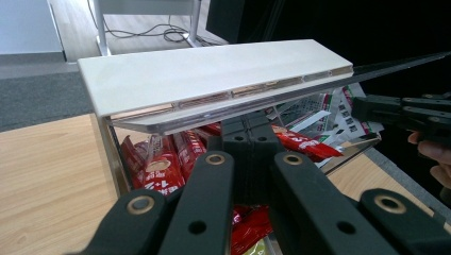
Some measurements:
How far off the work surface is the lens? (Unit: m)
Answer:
Approximately 0.348m
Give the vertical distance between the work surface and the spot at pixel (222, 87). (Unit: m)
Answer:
Approximately 0.252m
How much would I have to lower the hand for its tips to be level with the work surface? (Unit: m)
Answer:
Approximately 0.274m
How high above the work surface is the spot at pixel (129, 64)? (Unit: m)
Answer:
Approximately 0.253m
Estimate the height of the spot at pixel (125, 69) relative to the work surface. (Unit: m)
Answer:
Approximately 0.252m
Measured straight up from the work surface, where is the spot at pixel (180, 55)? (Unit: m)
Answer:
Approximately 0.253m
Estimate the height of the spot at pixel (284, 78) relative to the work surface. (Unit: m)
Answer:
Approximately 0.252m
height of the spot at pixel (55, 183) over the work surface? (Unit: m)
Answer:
Approximately 0.000m
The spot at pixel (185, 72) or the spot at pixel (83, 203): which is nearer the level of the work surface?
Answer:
The spot at pixel (83, 203)
